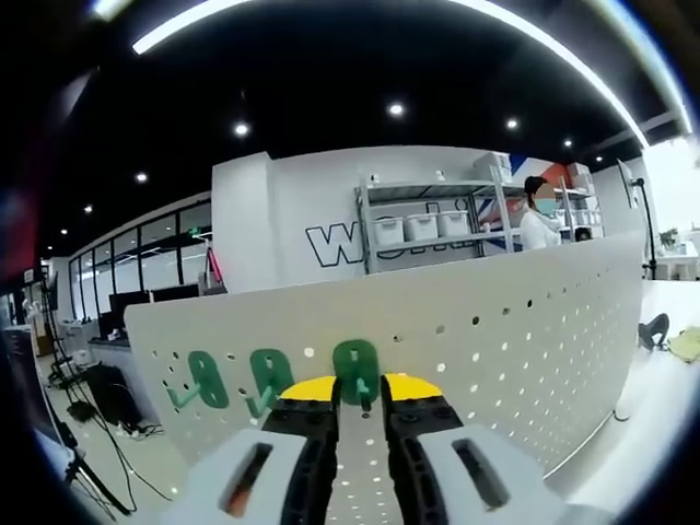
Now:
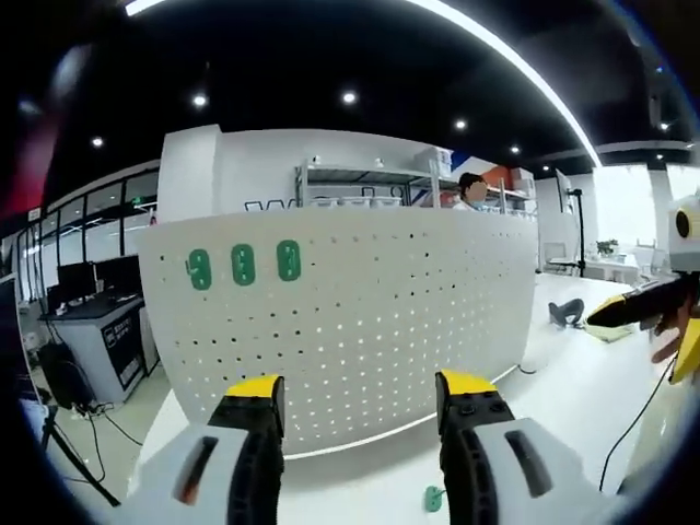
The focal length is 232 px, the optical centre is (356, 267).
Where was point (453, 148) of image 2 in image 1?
[508, 150]
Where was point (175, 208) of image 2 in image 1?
[232, 238]
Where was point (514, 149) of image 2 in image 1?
[567, 142]
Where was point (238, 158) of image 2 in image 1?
[293, 183]
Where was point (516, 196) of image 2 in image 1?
[578, 194]
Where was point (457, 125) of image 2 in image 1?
[509, 124]
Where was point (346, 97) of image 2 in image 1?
[392, 109]
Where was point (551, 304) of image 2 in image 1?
[640, 325]
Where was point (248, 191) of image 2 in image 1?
[308, 217]
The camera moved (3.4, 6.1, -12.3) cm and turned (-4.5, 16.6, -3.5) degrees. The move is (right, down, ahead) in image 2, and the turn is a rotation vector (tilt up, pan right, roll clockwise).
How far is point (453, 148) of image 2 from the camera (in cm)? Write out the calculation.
Match in image 1: (508, 150)
Lens distortion: too large to triangulate
Estimated depth: about 339.9 cm
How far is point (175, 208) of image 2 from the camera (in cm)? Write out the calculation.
Match in image 1: (232, 238)
Lens distortion: too large to triangulate
Estimated depth: about 184.0 cm
